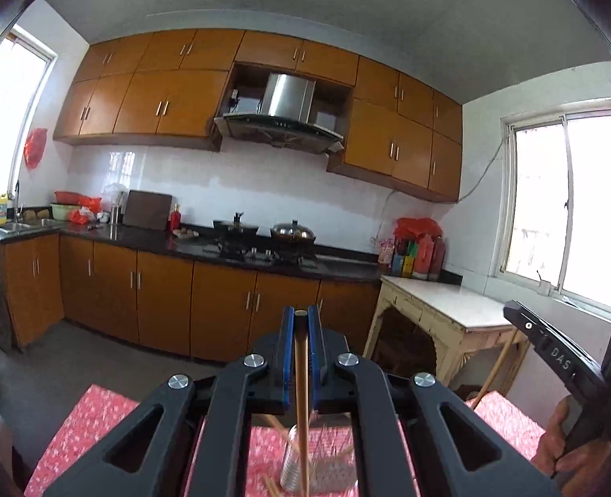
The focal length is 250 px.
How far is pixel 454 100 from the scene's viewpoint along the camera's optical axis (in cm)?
164.8

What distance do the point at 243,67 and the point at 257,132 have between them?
54.2cm

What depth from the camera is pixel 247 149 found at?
5.767ft

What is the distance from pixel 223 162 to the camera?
5.698 feet

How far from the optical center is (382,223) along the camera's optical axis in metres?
2.05

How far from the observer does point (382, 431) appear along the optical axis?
46 mm

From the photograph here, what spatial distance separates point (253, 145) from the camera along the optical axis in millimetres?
1761

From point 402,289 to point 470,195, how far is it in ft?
3.74

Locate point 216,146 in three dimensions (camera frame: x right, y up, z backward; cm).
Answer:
(-65.0, 74.8, -161.0)

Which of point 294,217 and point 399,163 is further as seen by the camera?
point 294,217

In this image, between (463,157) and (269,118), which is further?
(463,157)

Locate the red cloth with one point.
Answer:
[88, 422]

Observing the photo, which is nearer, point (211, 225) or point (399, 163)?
point (399, 163)

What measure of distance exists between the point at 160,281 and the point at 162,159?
3.387ft

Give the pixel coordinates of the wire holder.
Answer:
(326, 470)

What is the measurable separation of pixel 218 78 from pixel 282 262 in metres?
1.32

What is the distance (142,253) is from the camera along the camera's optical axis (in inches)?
47.19

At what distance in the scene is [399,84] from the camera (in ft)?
5.00

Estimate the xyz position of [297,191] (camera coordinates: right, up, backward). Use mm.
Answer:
(-61, 439, -1878)
